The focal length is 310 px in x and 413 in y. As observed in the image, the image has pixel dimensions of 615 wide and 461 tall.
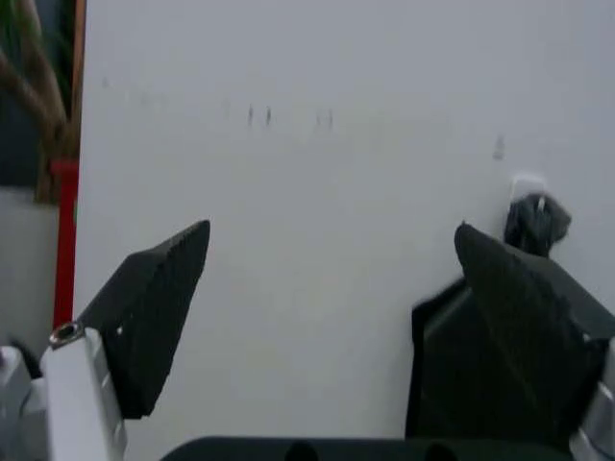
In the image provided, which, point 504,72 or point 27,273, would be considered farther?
point 27,273

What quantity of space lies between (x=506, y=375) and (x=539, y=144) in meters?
0.27

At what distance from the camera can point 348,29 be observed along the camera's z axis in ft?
1.65

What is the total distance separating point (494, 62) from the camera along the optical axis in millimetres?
485

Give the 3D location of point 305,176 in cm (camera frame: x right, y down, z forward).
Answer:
(0.1, -7.0, 51.8)

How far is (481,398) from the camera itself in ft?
1.56

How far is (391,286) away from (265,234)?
0.22 m

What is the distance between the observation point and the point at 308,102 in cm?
51.2

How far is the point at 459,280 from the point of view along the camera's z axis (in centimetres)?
49.9

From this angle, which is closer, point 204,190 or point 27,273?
point 204,190

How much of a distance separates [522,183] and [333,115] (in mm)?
310

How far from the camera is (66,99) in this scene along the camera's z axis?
0.95 m

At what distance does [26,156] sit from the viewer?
0.97 metres

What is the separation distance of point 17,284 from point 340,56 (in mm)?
813

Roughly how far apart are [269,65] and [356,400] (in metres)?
0.44

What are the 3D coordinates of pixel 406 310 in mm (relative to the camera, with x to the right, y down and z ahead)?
(168, 97, 512)

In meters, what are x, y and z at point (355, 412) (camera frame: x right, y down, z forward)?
(0.085, 0.229, 0.526)

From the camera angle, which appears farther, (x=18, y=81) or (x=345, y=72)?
(x=18, y=81)

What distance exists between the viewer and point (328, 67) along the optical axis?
1.664 ft

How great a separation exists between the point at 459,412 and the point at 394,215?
25.0 centimetres

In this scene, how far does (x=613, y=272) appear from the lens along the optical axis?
48.2cm
